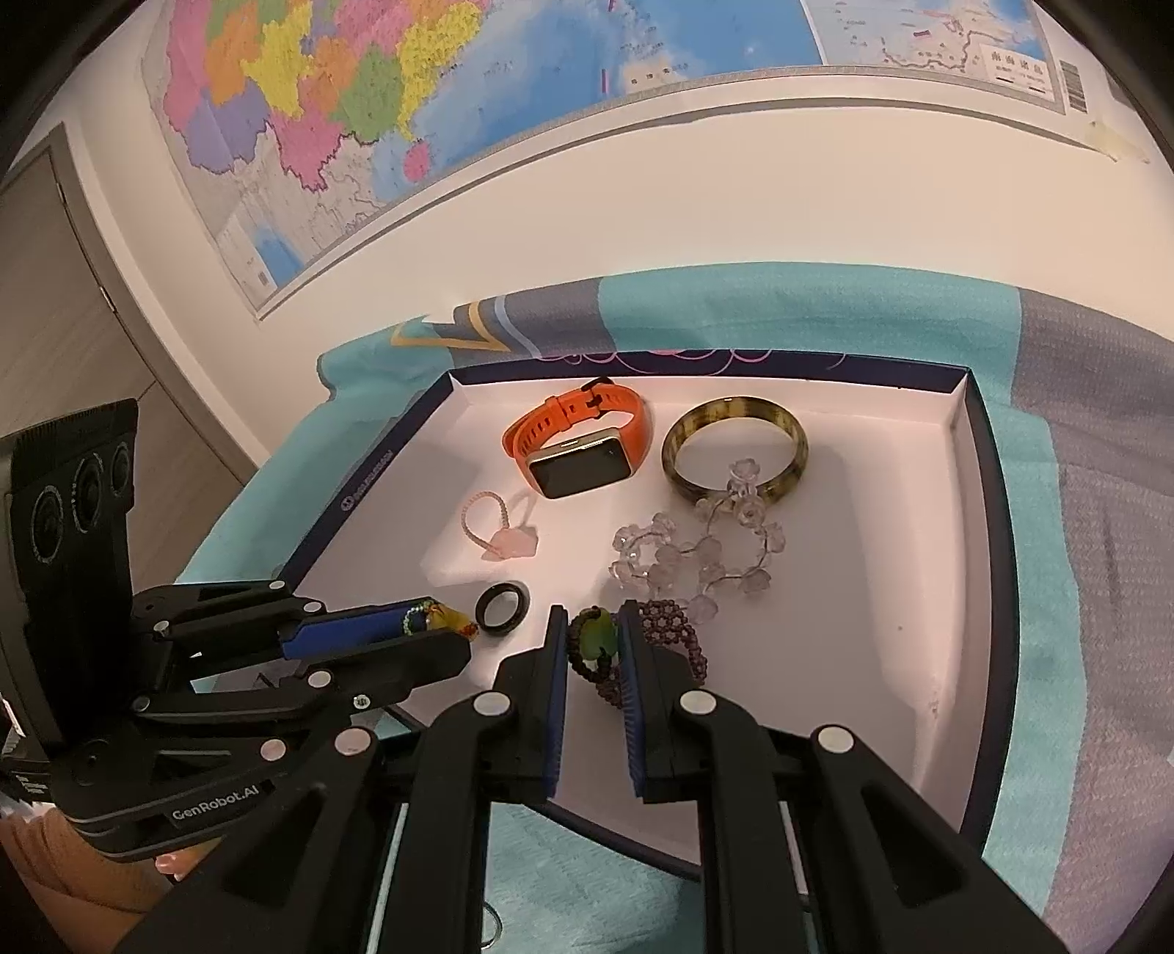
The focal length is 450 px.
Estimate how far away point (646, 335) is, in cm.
26.5
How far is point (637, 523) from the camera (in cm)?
17.9
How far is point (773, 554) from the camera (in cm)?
14.8
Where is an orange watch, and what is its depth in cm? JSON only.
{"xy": [588, 461], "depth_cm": 18.9}
